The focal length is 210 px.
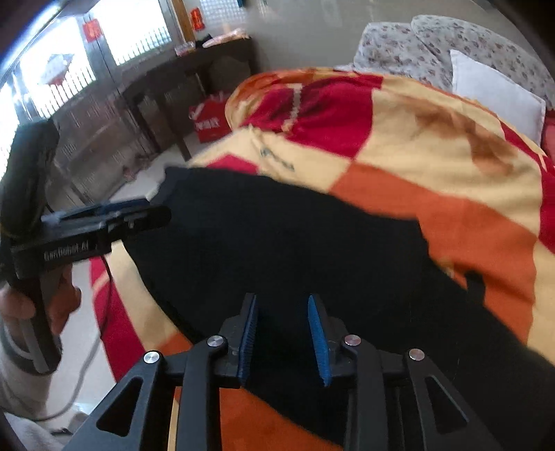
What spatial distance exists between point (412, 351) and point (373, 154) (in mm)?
219

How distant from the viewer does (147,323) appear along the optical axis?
0.494 ft

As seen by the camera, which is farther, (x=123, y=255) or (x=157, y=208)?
(x=123, y=255)

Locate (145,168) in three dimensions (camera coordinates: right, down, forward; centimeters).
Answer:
(-126.1, -72.9, 164.8)

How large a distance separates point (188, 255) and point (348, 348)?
137 mm

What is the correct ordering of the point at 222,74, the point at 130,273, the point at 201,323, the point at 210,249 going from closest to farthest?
the point at 201,323 → the point at 210,249 → the point at 130,273 → the point at 222,74

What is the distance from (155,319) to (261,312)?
0.322ft

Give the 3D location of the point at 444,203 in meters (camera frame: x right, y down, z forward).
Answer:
(0.160, -0.041, 0.157)

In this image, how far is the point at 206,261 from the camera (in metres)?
0.156

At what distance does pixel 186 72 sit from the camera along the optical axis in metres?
1.046

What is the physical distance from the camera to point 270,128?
0.295 meters

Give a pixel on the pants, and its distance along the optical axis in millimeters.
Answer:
[277, 236], 154 millimeters

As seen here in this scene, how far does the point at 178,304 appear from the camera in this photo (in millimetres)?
144

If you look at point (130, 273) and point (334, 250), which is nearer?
point (334, 250)

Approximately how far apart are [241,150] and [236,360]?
27.5 cm

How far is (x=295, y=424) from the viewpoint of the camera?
0.308ft

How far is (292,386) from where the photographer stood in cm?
10.3

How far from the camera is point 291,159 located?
0.784ft
